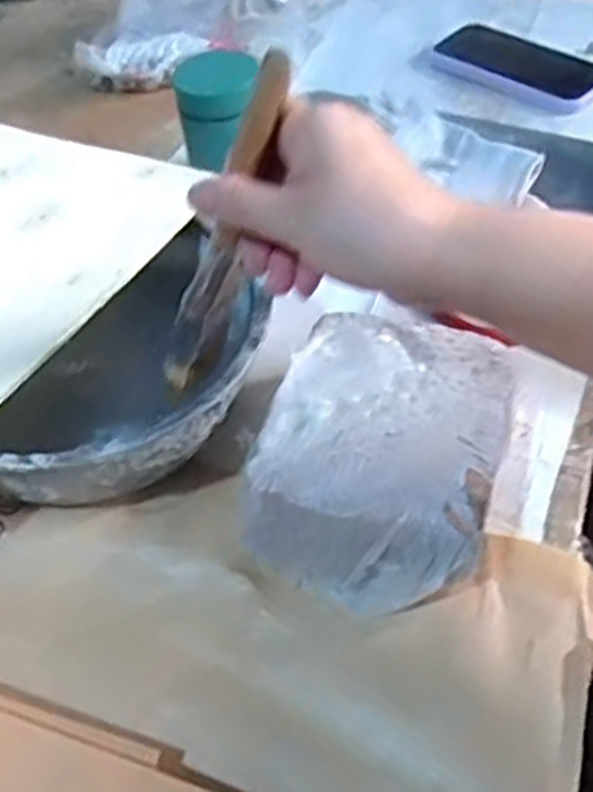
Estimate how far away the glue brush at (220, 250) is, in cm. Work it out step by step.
Edge pixels: (287, 52), (177, 388)
Real size parallel to the image plane ≈ 16.0 cm
Size in pixels = √((287 − 177)² + (388 − 52)²) = 354 px
Focal length ≈ 880 px
Depth = focal length × real size ÷ size in pixels = 880 × 16.0 ÷ 354 = 39.8 cm
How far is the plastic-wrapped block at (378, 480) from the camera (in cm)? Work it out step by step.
Edge pixels: (378, 316), (378, 614)
Real size parallel to the image plane ≈ 15.2 cm
Size in pixels = 614 − 316 = 298 px
Depth = focal length × real size ÷ size in pixels = 880 × 15.2 ÷ 298 = 44.9 cm
